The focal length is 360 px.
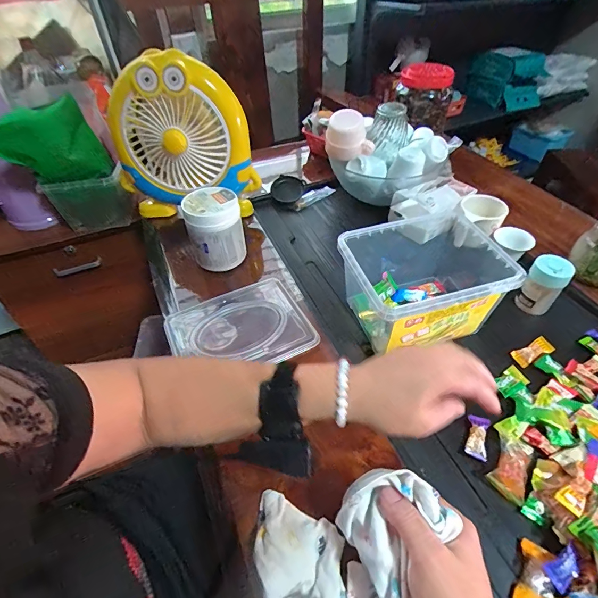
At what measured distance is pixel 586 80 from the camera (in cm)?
190.4

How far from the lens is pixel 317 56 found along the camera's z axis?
4.966 feet

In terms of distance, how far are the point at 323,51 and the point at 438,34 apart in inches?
18.63

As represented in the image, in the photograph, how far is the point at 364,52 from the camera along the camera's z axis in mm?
1609

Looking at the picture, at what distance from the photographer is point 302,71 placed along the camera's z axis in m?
1.57

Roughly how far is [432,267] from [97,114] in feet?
2.68

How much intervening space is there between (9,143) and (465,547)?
2.778 feet

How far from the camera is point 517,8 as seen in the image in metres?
1.48

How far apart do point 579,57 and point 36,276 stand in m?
2.54

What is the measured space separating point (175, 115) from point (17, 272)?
552 mm

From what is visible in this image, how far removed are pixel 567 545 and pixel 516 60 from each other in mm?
2101

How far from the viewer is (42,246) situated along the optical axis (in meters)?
0.78

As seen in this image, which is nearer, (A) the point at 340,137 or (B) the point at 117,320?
(A) the point at 340,137

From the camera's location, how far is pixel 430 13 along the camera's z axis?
1.37 m

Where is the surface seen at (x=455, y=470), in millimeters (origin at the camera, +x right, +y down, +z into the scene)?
(172, 190, 398)

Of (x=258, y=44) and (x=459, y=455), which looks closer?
(x=459, y=455)

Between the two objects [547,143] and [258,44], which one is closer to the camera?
[258,44]

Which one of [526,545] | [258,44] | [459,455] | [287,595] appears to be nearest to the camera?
[287,595]

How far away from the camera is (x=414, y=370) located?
315mm

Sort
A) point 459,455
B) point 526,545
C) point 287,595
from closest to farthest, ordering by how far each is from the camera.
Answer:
point 287,595, point 526,545, point 459,455

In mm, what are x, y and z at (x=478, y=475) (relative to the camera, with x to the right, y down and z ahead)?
(196, 194, 395)

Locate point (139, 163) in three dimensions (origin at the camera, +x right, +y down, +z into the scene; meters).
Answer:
(-0.286, -0.244, 0.647)

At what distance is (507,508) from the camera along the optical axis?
0.37 metres
